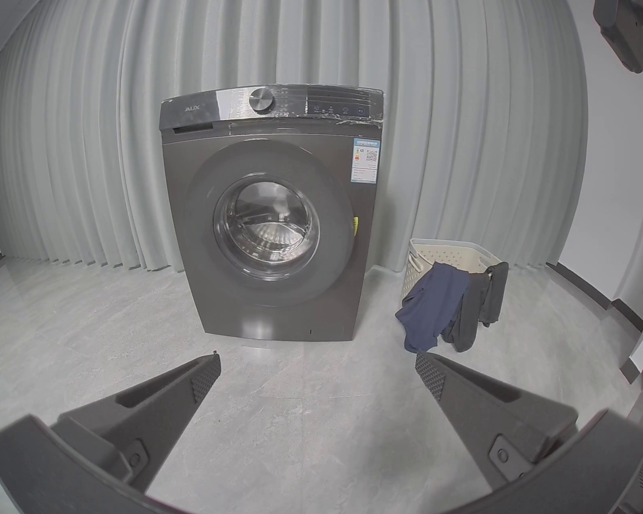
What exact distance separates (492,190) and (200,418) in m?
1.791

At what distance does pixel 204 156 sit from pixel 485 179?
4.878 feet

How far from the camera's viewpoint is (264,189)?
0.553 metres

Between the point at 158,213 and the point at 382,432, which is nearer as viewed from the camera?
the point at 382,432

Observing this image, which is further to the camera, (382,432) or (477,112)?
(477,112)

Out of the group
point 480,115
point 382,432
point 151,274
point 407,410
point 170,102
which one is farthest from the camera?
point 151,274

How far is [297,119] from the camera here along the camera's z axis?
43.5 centimetres

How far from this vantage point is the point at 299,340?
773 mm

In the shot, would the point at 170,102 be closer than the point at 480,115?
Yes

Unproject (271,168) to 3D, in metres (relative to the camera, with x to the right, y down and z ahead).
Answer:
(-0.117, -0.211, 0.467)

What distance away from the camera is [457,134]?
0.920 m

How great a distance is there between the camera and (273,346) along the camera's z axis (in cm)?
76.1

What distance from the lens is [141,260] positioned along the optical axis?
1081mm

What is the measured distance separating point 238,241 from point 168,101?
462 millimetres

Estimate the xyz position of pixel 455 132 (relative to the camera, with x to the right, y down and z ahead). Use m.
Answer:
(0.714, -0.650, 0.896)

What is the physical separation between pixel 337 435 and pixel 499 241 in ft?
5.187

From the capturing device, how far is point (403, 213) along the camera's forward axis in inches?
44.35

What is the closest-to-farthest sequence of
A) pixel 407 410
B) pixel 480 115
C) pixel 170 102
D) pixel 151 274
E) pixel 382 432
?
1. pixel 170 102
2. pixel 382 432
3. pixel 407 410
4. pixel 480 115
5. pixel 151 274

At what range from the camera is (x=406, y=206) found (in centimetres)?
110.3

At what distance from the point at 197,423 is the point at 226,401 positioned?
0.375ft

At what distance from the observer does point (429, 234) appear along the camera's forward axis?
46.60 inches

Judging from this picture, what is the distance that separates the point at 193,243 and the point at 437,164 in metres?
1.213

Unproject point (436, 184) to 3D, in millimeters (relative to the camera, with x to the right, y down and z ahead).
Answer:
(647, -400, 1063)
